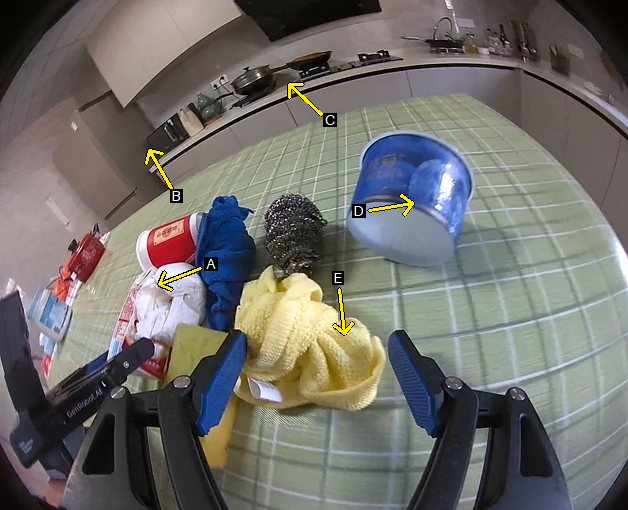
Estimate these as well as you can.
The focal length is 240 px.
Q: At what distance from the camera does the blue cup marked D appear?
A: Roughly 10.6 centimeters from the viewpoint.
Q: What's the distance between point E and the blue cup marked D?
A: Estimated: 7.3 centimeters.
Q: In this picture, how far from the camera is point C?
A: It's 128.6 centimeters away.
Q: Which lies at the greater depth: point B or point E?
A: It would be point B.
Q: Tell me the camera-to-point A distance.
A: I'd say 18.0 centimeters.
